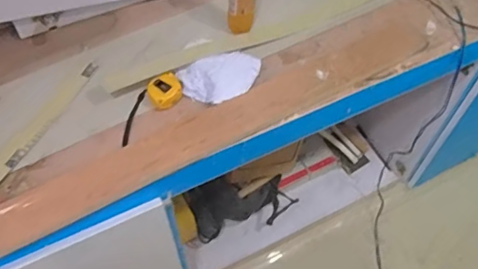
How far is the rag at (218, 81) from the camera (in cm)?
92.0
